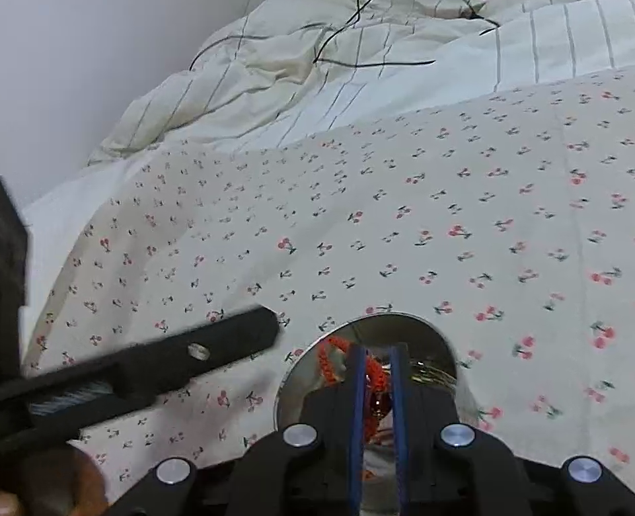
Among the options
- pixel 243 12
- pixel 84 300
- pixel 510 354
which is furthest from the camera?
pixel 243 12

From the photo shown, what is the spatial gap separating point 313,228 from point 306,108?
383 mm

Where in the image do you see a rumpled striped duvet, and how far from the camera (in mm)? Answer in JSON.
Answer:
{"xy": [508, 32], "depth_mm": 481}

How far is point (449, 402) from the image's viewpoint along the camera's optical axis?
93mm

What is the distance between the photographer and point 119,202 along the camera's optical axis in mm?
501

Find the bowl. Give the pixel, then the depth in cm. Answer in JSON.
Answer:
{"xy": [303, 376], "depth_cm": 22.1}

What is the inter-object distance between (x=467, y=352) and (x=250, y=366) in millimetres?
159

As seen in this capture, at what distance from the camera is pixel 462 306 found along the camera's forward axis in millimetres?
249

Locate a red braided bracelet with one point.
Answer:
[334, 359]

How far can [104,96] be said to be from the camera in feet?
2.513

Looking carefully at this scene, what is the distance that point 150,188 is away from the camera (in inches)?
21.59

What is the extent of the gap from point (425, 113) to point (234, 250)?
11.14 inches

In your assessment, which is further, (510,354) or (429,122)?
(429,122)

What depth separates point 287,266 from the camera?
370 millimetres

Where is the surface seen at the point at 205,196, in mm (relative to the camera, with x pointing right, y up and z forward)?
(-172, 92, 602)

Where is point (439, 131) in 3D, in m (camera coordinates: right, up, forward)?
(0.129, 0.138, 0.411)

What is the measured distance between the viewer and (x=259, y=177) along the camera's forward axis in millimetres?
571

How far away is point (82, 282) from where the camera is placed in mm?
436

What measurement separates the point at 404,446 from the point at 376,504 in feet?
0.412
